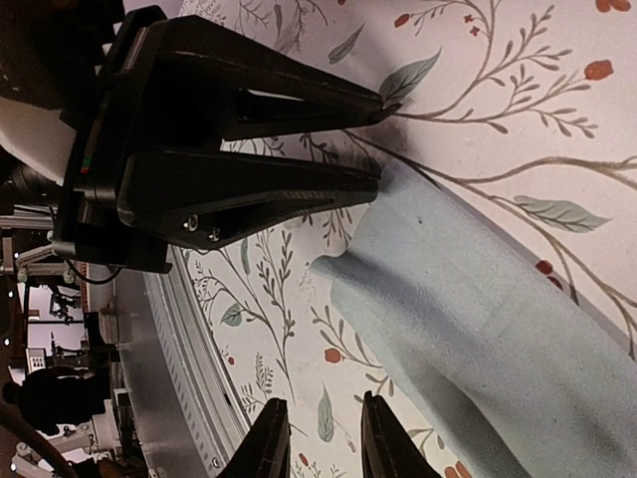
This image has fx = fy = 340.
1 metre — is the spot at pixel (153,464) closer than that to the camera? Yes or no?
Yes.
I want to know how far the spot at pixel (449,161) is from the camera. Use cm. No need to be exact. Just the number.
11
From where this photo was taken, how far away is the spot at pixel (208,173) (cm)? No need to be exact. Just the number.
9
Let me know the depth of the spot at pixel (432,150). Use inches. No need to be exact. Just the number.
4
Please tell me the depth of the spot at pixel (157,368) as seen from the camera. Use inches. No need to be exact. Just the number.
14
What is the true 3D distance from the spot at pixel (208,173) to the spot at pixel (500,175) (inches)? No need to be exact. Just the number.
3
